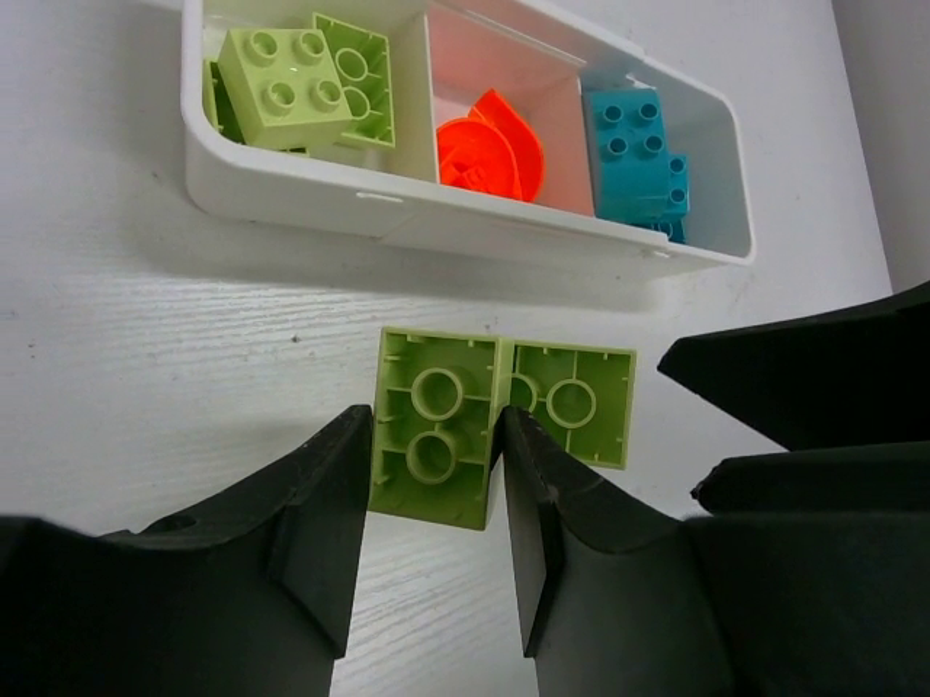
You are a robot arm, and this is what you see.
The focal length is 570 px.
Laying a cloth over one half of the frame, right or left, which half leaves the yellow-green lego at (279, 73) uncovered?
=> right
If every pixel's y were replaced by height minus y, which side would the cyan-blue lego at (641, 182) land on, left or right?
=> right
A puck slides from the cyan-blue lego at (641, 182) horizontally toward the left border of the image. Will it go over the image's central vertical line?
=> yes
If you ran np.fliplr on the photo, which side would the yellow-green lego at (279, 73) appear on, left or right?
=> right
